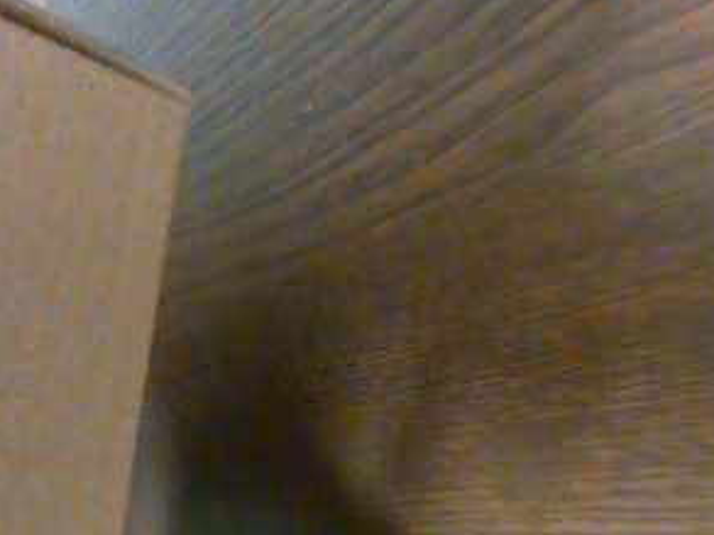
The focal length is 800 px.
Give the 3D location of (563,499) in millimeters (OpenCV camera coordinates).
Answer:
(38, 43, 142)

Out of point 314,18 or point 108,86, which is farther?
point 314,18

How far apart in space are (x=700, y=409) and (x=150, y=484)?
208 millimetres

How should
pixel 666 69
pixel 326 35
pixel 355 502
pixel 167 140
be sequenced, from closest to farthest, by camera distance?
pixel 666 69, pixel 167 140, pixel 326 35, pixel 355 502

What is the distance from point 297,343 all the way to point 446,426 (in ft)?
0.159

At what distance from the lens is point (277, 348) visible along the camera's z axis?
0.658 ft

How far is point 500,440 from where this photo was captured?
0.151m

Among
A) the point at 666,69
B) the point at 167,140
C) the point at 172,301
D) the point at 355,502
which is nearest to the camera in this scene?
the point at 666,69

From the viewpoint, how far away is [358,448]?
0.184 meters

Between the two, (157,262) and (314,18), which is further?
(314,18)

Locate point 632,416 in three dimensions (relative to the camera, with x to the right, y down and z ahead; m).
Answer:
(0.046, 0.025, 0.127)

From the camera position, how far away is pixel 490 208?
0.467 ft

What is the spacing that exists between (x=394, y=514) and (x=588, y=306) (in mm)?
76

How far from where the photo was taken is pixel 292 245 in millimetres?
188

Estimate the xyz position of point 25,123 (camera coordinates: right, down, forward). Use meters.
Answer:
(-0.047, -0.020, 0.120)

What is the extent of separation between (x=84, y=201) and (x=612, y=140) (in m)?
0.081

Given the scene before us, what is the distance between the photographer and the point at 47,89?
0.404 feet

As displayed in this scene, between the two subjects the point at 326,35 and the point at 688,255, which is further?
the point at 326,35

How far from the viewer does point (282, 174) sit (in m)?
0.186

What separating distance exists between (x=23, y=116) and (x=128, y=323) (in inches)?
1.30

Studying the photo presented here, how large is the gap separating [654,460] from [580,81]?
6.3 cm

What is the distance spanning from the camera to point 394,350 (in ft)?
0.553

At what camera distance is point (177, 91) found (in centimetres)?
13.8
